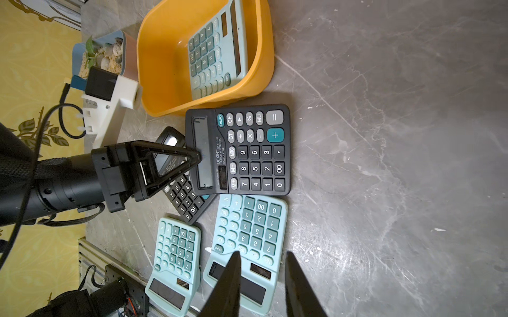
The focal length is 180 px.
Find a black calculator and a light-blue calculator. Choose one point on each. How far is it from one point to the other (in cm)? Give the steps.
Black calculator: pixel (240, 138), depth ≈ 27.0 cm
Light-blue calculator: pixel (251, 217), depth ≈ 27.4 cm
Offset across the image ≈ 11.4 cm
Depth offset = 27.4 - 27.0 = 0.4 cm
Total distance = sqrt(offset across the image^2 + depth offset^2) = sqrt(11.4^2 + 0.4^2) = 11.4 cm
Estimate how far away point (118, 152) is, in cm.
20.0
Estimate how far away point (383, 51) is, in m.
0.21
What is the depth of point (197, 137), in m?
0.28
